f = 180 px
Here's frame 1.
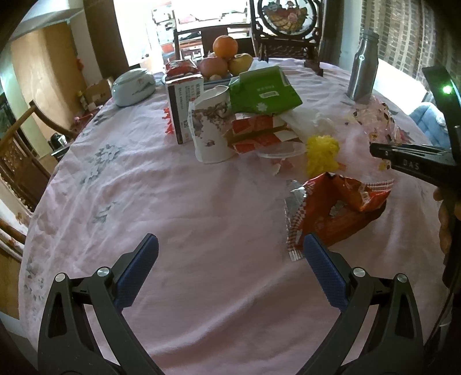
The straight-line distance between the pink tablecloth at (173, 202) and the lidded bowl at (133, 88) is 0.378 meters.
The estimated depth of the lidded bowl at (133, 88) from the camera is 0.367 meters.
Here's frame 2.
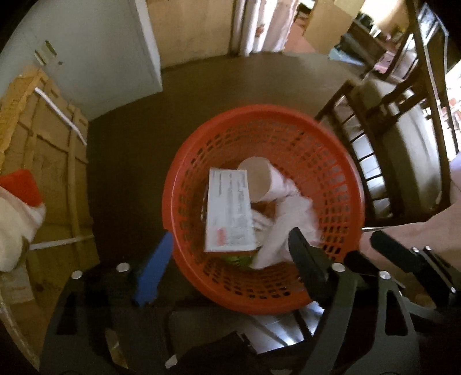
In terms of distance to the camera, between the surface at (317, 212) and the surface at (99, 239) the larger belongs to the surface at (99, 239).
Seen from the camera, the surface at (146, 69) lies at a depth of 0.642 meters.
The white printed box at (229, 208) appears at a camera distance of 0.196 meters.
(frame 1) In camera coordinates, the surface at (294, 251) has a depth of 0.147 meters.
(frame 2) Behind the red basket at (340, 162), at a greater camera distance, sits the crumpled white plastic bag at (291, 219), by 0.032 meters.
